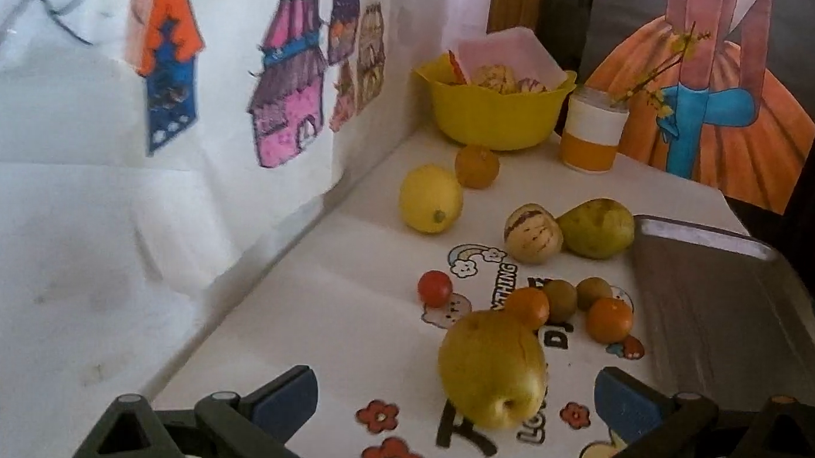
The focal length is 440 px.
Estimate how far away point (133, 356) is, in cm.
17.2
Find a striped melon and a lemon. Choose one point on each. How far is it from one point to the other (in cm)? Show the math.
Striped melon: pixel (532, 233), depth ~ 32.5 cm
Lemon: pixel (430, 198), depth ~ 33.8 cm
Difference across the image ~ 8.2 cm
Depth difference = 33.8 - 32.5 = 1.3 cm
Distance = sqrt(difference across the image**2 + depth difference**2) = sqrt(8.2**2 + 1.3**2) = 8.3 cm
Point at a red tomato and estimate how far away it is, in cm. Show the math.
Pixel: (433, 287)
Opposite edges: (435, 270), (435, 308)
Size in pixels = 308 - 270 = 38 px
Actual size ~ 2.5 cm
Distance = focal length * actual size / size in pixels = 440 * 2.5 / 38 = 28.9 cm
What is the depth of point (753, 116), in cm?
74.1
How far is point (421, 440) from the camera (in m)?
0.20
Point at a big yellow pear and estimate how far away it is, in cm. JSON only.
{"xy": [492, 369], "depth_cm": 19.0}
